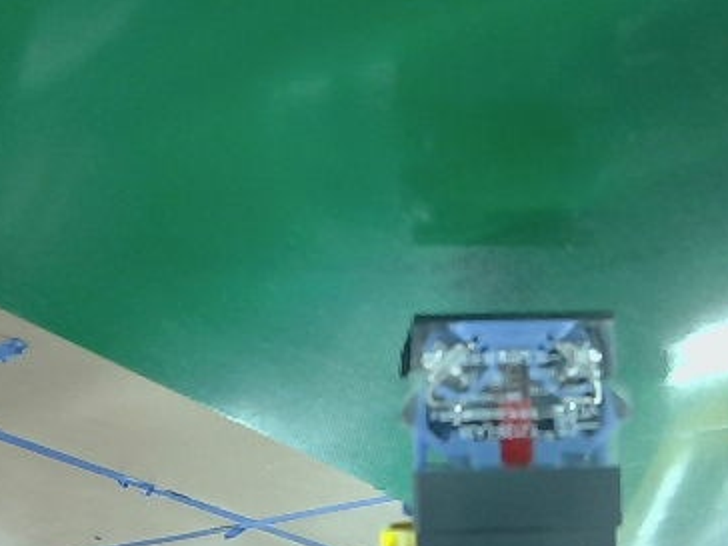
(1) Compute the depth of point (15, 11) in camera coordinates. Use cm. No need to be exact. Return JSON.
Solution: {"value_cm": 12}
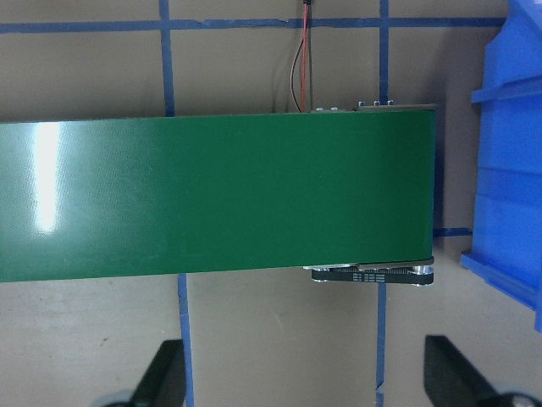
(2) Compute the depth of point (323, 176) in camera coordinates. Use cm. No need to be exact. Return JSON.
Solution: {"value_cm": 38}
